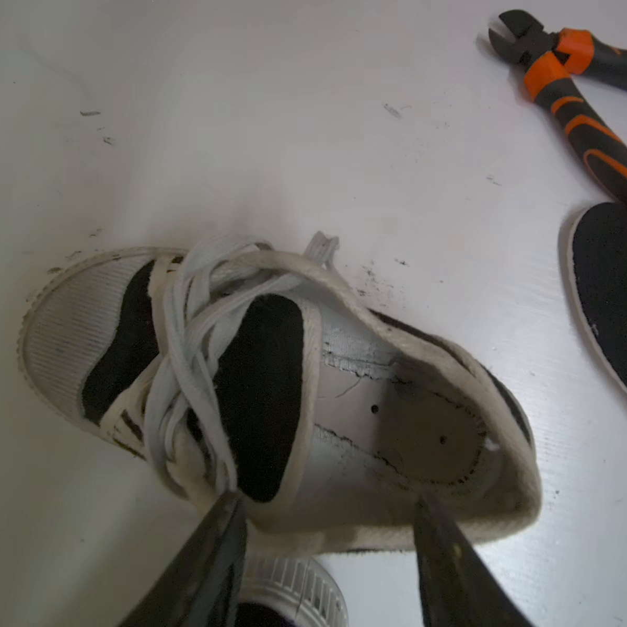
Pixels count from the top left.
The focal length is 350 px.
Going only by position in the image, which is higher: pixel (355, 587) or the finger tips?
The finger tips are higher in the image.

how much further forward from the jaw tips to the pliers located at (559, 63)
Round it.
Still 0.19 meters.

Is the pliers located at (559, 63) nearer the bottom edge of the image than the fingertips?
No.

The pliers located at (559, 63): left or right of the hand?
right

